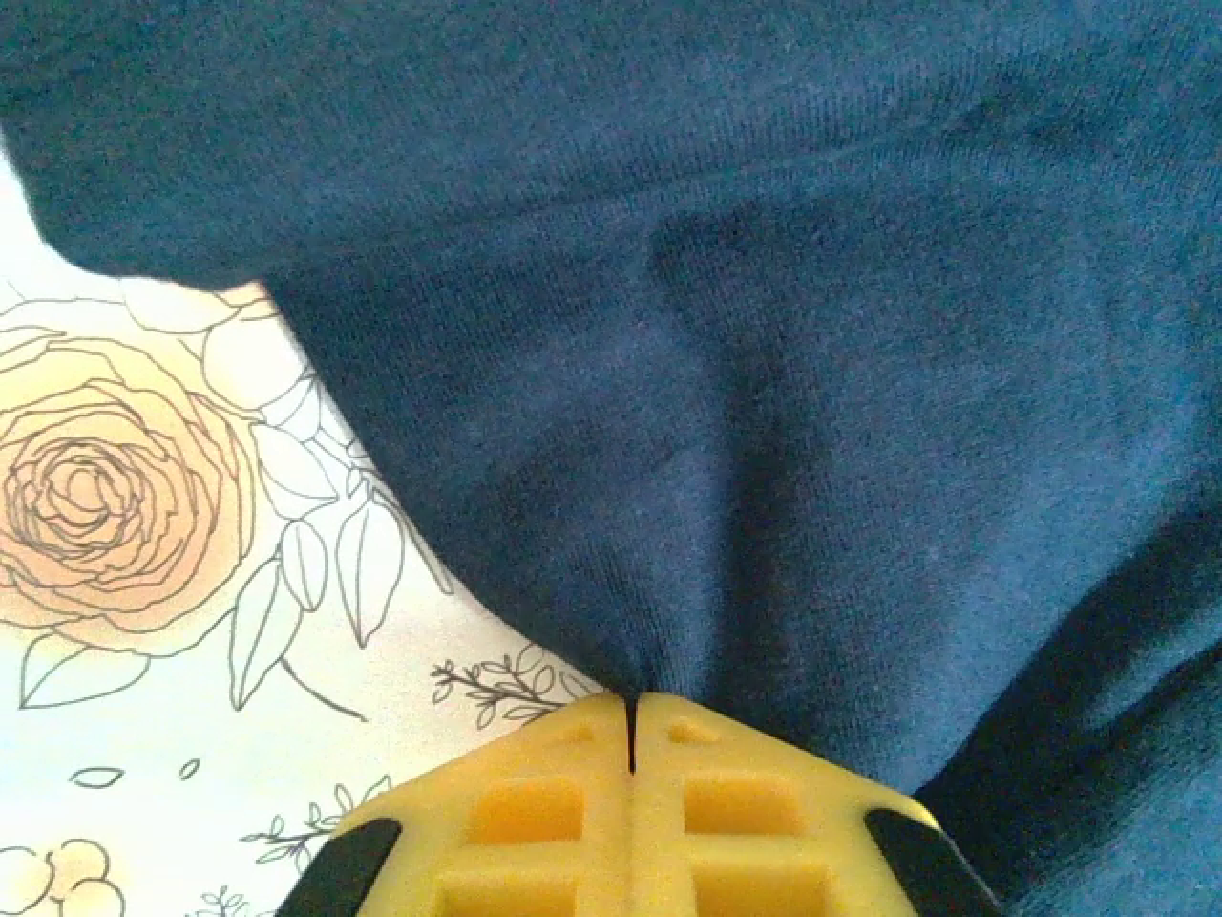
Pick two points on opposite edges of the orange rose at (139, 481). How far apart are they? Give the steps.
Real size ≈ 3.9 cm
Edge pixels: (139, 327), (139, 652)
Size in pixels = 652 − 327 = 325 px
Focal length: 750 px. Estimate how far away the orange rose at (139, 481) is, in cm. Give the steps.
Distance = focal length × real size / size in pixels = 750 × 3.9 / 325 = 9.0 cm
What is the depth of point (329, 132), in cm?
7.9
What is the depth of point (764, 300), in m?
0.091
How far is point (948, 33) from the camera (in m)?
0.086
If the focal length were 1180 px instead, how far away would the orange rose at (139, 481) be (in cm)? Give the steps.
Distance = focal length × real size / size in pixels = 1180 × 3.9 / 325 = 14.2 cm
